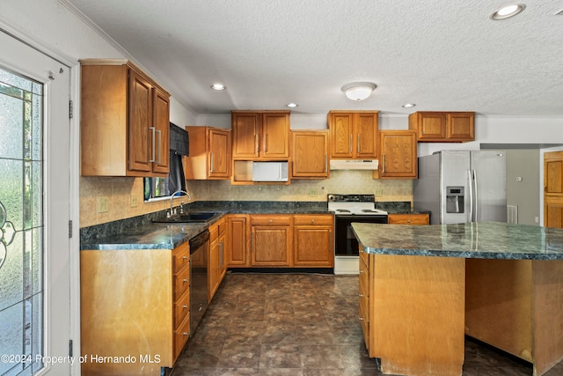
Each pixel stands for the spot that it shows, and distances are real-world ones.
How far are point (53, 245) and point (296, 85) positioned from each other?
2559 mm

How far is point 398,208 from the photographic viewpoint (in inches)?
171

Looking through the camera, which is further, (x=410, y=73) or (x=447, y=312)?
(x=410, y=73)

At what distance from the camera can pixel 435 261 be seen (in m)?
1.75

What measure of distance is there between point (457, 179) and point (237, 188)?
3176mm

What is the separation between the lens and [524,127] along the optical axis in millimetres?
4238

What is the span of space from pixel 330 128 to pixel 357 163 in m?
0.67

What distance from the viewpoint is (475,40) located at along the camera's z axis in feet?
6.67

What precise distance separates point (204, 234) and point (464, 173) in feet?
11.2

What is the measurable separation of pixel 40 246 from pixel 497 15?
3.12m

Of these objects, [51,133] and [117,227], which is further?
[117,227]

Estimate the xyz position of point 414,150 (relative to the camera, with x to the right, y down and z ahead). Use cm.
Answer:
(202, -57, 407)

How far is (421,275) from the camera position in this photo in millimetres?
1762

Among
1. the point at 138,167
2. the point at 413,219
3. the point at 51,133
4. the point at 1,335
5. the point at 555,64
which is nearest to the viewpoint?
the point at 1,335

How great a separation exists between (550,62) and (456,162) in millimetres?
1441

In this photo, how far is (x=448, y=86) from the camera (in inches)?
118

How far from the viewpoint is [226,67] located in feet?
8.33

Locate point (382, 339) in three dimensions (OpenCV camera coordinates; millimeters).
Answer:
(680, 1022, 1812)

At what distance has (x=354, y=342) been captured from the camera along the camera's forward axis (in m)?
2.20

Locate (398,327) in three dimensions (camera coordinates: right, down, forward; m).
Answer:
(0.78, 0.93, 1.79)

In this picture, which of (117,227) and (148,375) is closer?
(148,375)

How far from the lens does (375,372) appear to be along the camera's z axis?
1.86 m

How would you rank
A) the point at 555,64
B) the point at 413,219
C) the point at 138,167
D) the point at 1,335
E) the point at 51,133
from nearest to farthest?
the point at 1,335 < the point at 51,133 < the point at 138,167 < the point at 555,64 < the point at 413,219
